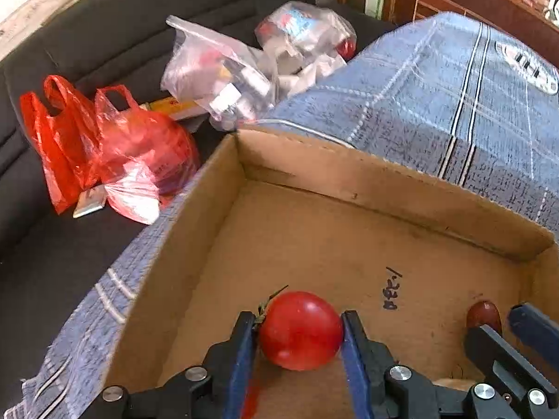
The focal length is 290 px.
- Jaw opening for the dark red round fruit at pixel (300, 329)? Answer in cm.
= 3.1
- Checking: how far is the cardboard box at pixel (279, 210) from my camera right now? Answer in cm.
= 16.1
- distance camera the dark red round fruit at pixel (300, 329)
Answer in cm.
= 10.3
